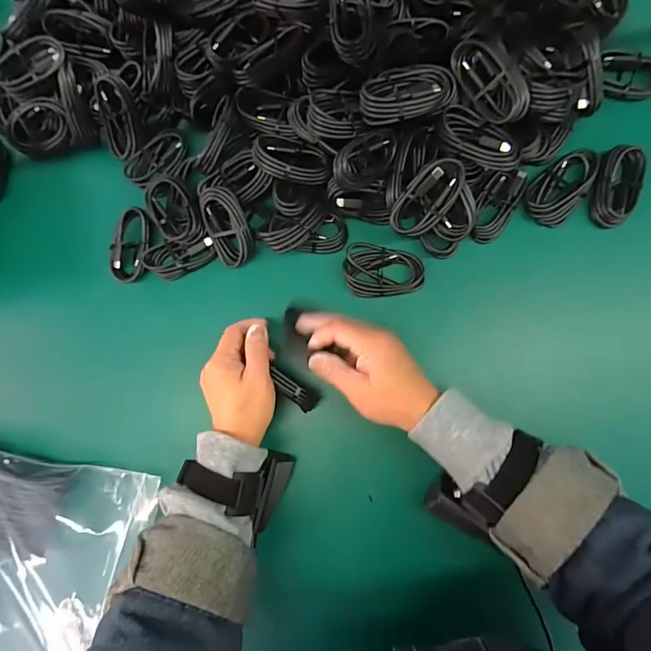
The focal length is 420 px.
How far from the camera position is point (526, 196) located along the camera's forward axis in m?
0.41

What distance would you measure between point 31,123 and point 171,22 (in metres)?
0.19

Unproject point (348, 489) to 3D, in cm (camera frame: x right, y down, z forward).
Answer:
(2.3, 16.3, 40.8)

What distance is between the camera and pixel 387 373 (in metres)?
0.33

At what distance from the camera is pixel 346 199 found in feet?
1.36

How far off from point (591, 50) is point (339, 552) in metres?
0.51

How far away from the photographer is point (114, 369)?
0.53 m

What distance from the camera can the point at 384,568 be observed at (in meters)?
0.38

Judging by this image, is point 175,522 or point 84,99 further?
point 84,99

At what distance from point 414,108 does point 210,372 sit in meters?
0.28

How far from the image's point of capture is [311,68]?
37.4cm

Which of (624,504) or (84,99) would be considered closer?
(624,504)

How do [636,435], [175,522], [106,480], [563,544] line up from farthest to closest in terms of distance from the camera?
[636,435] > [106,480] > [175,522] > [563,544]

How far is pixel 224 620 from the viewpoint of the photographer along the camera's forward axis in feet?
0.96

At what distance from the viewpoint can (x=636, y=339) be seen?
0.67 metres

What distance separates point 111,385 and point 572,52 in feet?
2.05

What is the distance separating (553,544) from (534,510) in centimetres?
2.3

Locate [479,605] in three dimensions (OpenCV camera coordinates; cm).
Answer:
(12.8, 23.3, 34.1)

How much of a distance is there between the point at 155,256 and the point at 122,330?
15.4 cm

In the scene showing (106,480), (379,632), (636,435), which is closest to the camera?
(379,632)

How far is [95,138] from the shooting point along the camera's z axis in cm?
46.3

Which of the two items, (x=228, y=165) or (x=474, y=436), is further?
(x=228, y=165)

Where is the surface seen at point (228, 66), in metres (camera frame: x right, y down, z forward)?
(-0.093, -0.249, 0.404)
